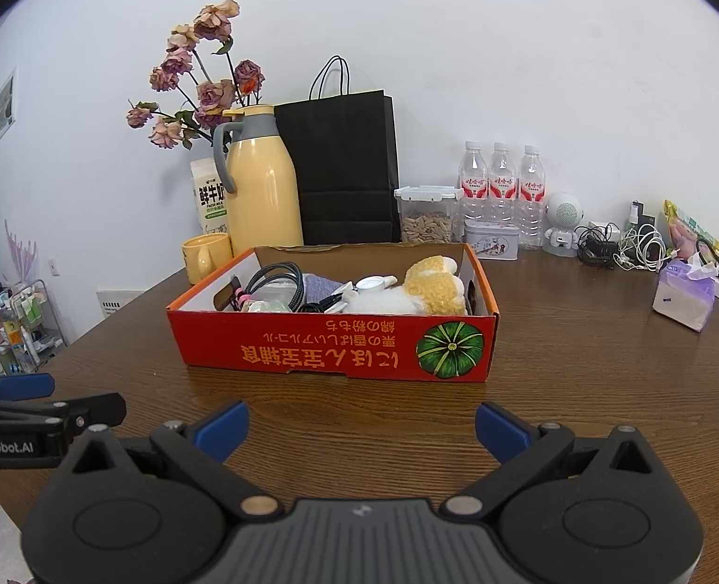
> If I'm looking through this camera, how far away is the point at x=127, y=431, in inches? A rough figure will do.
Close to 10 inches.
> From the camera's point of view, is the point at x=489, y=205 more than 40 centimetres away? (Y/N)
Y
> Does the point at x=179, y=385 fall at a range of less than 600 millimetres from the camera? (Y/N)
Y
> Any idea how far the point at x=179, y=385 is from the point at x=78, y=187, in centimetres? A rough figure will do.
~125 centimetres
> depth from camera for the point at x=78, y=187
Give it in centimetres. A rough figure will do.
100 centimetres, roughly.
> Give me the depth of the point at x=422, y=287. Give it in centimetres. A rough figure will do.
It's about 31 centimetres away.
